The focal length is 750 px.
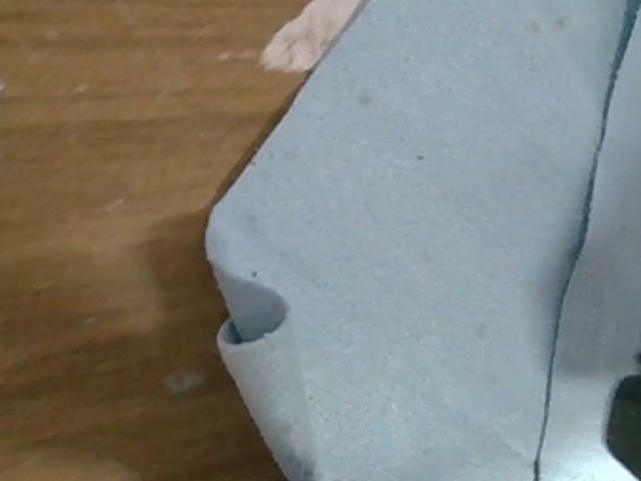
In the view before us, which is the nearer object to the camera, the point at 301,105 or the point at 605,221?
the point at 301,105

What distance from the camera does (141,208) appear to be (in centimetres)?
8.5

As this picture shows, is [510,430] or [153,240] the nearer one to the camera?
[153,240]

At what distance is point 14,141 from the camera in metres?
0.078

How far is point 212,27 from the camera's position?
0.085 m

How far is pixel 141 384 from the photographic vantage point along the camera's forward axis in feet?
0.294

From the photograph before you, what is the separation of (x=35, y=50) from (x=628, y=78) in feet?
0.287

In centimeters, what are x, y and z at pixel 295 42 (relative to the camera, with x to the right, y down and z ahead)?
(-0.3, -2.4, 9.1)

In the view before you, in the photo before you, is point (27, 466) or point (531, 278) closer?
point (27, 466)

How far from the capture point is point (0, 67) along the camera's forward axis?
0.076 meters

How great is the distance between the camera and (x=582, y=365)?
123mm

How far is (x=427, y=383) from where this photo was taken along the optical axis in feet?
0.358

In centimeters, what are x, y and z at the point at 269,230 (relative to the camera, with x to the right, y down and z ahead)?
(-0.6, -0.1, 9.3)

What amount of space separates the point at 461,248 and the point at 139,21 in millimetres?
54

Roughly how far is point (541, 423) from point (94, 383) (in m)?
0.073

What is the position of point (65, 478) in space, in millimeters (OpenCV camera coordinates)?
(-30, 28, 87)

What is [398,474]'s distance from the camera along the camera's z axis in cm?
10.9

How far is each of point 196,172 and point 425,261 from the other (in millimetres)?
36

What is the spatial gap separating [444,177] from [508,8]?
25 mm

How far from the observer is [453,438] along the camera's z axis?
0.113 m
